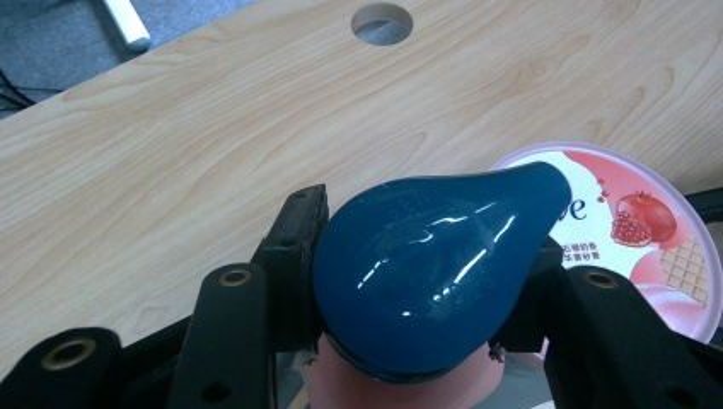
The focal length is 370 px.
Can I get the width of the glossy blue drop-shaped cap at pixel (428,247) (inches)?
The glossy blue drop-shaped cap at pixel (428,247): about 1.8 in.
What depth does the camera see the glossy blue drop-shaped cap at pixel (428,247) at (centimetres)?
Close to 7.4 cm.
